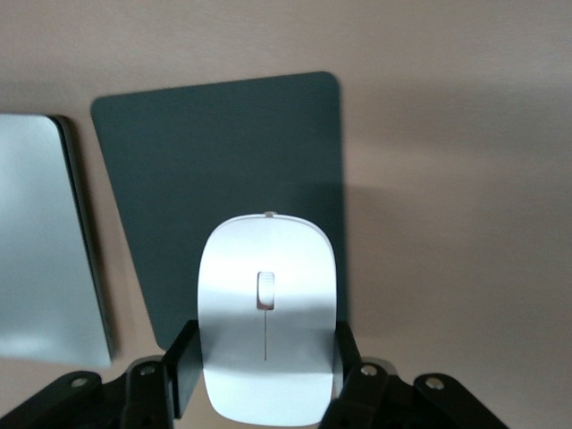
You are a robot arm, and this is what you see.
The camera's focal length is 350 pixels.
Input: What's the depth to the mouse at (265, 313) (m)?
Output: It's about 0.135m away.
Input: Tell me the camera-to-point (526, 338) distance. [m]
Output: The camera is 0.245m from point (526, 338).
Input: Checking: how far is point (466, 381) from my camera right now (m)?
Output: It's roughly 0.265m from the lens.
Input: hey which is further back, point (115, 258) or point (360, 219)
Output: Looks like point (115, 258).
